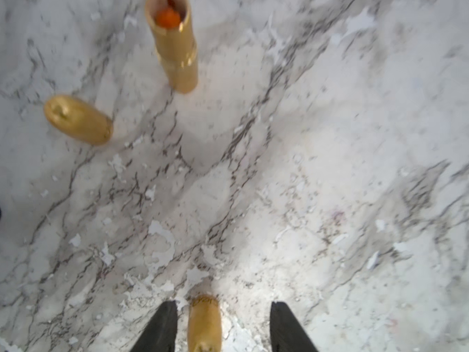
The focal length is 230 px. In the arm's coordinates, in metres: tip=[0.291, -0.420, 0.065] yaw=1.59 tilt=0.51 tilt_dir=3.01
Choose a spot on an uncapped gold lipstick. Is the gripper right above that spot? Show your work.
Uncapped gold lipstick: at (174, 38)
Where the gripper would land: (214, 271)
Offset right in the picture ≈ -0.017 m
Offset up in the picture ≈ 0.099 m
Picture right, in the arm's axes = (cos(yaw), sin(yaw)) = (cos(1.59), sin(1.59)) = (-0.019, 1.000)
Picture up, in the arm's axes = (-sin(yaw), cos(yaw)) = (-1.000, -0.019)
Move = offset right * picture right + offset up * picture up = -0.017 * (-0.019, 1.000) + 0.099 * (-1.000, -0.019) = (-0.099, -0.019) m
Target = tip + move = (0.291, -0.420) + (-0.099, -0.019) = (0.192, -0.439) m
Distance to move = sqrt((-0.099)^2 + (-0.019)^2) = 0.101 m
Lined up (within 0.02 m)? 0.101 >= 0.02, so no
